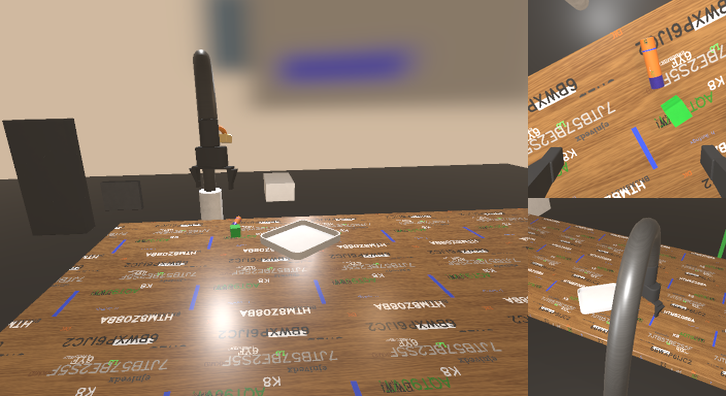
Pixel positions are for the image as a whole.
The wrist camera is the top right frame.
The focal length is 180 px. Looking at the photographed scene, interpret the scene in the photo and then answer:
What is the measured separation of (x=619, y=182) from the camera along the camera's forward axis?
28.9 centimetres

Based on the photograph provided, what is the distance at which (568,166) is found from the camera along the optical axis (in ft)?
0.917

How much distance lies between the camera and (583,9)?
2.924ft

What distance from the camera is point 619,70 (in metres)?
0.239

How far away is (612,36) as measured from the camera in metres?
0.227

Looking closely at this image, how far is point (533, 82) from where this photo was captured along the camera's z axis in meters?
0.243

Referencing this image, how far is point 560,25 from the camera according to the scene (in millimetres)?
926
